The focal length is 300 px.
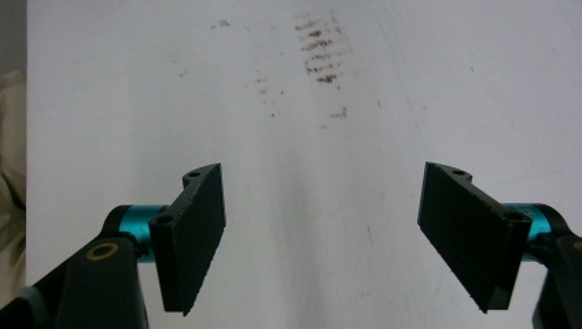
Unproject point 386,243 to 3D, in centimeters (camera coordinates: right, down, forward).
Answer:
(7.1, 5.9, 22.0)

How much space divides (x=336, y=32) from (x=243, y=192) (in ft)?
0.532

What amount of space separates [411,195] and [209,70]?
191mm

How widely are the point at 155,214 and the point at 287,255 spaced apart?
0.512 feet

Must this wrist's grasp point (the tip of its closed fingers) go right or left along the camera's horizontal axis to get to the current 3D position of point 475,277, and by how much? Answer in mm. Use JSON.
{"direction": "right", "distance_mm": 40}

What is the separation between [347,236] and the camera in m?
0.220

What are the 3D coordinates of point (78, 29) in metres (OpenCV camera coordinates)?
(-0.180, -0.115, 0.251)

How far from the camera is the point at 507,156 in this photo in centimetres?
24.0

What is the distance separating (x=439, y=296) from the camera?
0.696 feet

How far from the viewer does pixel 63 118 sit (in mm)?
229

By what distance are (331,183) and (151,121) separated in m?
0.148

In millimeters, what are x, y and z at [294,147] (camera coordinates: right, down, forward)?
(3, -13, 235)

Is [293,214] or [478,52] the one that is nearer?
[293,214]

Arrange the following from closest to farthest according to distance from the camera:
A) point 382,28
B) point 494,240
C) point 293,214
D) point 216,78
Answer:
point 494,240, point 293,214, point 216,78, point 382,28

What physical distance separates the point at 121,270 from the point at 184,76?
21.6 centimetres

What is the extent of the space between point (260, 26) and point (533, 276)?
0.293 m

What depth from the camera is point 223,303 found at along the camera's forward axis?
0.668 ft

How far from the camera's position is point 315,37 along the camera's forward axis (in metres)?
0.260

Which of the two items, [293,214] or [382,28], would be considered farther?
[382,28]

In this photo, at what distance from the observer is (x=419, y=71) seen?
0.256 m

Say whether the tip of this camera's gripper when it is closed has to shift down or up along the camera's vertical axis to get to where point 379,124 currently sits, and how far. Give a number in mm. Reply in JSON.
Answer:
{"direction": "up", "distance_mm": 39}

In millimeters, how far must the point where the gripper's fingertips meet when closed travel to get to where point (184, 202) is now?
51

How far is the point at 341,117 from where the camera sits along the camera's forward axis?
0.795 feet

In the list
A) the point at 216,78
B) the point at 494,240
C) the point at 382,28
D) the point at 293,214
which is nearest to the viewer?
the point at 494,240

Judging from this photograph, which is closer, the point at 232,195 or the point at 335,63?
the point at 232,195

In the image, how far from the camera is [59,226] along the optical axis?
20.7 centimetres

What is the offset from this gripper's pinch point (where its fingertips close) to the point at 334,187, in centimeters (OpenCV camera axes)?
(2.5, 1.1, 11.7)
